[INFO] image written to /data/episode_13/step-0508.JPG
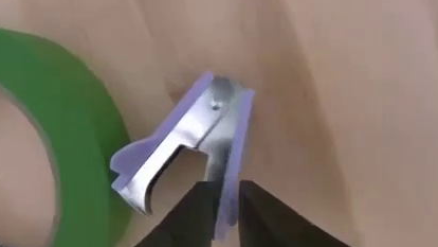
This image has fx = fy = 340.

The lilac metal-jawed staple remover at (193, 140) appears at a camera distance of 11.5 centimeters.
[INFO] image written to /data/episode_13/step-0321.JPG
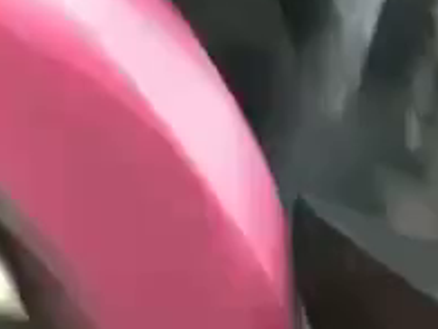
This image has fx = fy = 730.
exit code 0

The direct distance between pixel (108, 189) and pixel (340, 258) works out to 3.6 centimeters.
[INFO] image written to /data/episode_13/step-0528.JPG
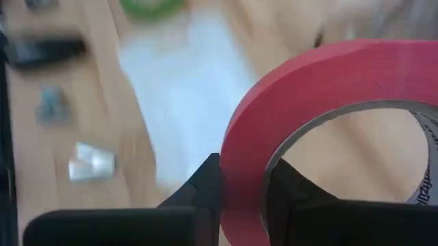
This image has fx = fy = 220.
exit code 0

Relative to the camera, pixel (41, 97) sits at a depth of 36.1 centimeters.
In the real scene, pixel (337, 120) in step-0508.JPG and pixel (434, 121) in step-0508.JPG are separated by 3.0 centimeters, point to point.
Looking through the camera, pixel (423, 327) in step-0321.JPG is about 8.2 centimeters away.
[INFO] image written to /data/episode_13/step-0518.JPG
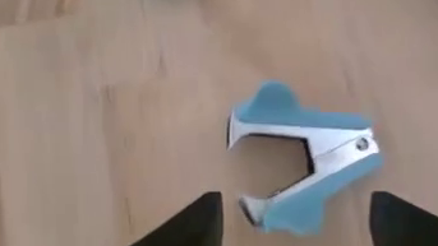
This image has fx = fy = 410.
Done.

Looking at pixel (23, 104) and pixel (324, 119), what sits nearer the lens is pixel (324, 119).
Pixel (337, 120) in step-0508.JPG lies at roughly 12.3 centimeters from the camera.
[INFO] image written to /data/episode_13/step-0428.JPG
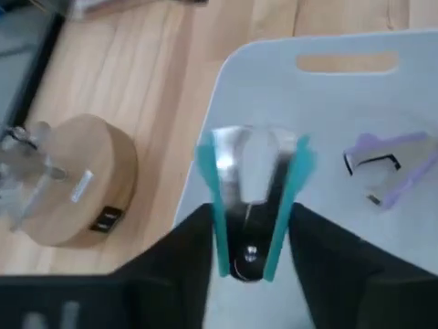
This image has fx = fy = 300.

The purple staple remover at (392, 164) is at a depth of 19.1 centimeters.
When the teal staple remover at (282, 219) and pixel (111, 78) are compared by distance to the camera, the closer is the teal staple remover at (282, 219).
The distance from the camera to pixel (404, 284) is 4.7 centimeters.
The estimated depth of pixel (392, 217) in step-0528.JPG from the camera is 3.6 centimeters.
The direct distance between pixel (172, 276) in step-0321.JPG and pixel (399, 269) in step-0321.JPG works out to 2.5 centimeters.
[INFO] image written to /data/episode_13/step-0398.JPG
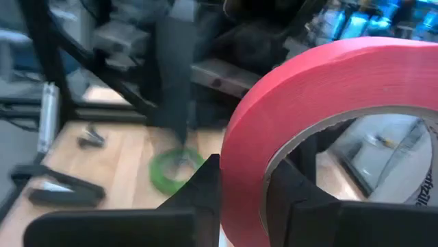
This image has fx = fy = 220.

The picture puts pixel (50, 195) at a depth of 38.2 centimeters.
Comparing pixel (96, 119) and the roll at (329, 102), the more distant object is pixel (96, 119).
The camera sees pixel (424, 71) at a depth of 6.8 centimeters.
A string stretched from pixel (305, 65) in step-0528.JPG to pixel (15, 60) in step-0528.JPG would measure 48.3 centimeters.
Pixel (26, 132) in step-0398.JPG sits 52.0 centimeters from the camera.
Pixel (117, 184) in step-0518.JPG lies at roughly 17.0 centimeters from the camera.
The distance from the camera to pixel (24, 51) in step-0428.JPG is 50.1 centimeters.
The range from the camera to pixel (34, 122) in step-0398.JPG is 55.1 centimeters.
